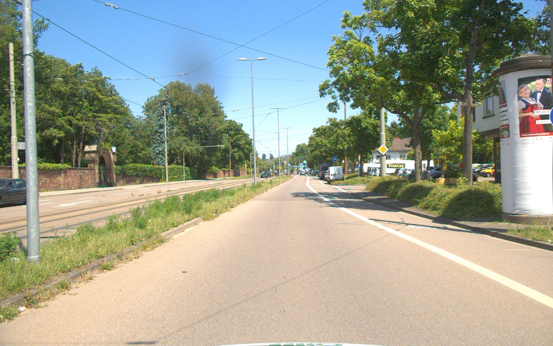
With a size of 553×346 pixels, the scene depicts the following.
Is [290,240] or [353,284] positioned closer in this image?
[353,284]

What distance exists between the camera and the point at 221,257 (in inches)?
327

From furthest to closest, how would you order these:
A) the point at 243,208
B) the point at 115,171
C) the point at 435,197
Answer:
1. the point at 115,171
2. the point at 243,208
3. the point at 435,197

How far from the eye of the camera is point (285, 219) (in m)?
14.5

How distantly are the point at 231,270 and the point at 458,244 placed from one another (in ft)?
16.6

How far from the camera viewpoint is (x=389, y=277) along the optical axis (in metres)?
6.79

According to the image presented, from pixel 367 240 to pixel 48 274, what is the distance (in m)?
6.53

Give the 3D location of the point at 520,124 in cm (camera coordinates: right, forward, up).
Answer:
(615, 1192, 111)

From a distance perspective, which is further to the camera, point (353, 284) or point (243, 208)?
point (243, 208)

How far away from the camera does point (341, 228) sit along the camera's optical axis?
1243cm

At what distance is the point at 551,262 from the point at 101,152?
47211mm

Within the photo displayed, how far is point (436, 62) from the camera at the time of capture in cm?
1702

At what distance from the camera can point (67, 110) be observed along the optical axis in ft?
158

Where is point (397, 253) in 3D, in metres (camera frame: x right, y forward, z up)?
(2.22, 8.90, -1.51)

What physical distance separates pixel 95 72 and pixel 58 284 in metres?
54.6

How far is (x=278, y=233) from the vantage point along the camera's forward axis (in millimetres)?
11409

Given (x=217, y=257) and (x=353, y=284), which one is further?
(x=217, y=257)

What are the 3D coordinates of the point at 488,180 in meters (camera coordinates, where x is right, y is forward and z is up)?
(6.67, 14.93, -0.31)

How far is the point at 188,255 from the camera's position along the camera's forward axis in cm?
849

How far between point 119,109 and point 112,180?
7.92 m

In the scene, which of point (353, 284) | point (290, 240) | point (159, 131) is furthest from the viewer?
point (159, 131)

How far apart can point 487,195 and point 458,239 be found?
15.3 ft

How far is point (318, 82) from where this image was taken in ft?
88.0
